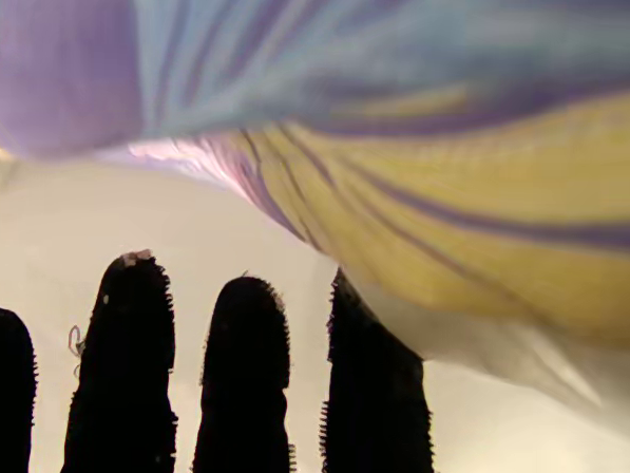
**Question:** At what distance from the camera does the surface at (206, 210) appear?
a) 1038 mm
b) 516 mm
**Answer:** b) 516 mm

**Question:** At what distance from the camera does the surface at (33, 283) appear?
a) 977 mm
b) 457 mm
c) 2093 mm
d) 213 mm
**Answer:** b) 457 mm

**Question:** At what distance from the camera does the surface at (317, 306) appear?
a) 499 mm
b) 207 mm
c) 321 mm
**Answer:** a) 499 mm

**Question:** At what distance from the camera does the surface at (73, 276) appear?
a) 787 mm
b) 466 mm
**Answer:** b) 466 mm

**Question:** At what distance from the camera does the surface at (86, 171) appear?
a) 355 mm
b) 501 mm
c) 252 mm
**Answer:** b) 501 mm

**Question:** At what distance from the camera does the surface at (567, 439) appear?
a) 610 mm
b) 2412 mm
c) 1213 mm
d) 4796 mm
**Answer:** a) 610 mm

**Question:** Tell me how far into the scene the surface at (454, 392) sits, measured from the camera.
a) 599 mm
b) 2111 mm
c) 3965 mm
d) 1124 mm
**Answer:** a) 599 mm

